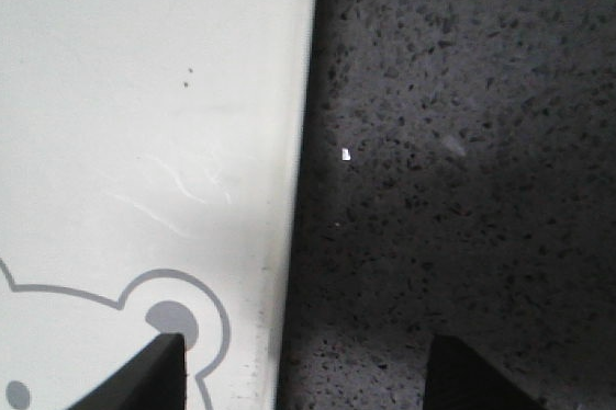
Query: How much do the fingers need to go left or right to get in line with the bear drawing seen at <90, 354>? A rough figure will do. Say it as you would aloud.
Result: left by seven centimetres
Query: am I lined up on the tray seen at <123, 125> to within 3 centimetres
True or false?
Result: false
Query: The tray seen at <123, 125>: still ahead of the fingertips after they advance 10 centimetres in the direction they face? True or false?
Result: false
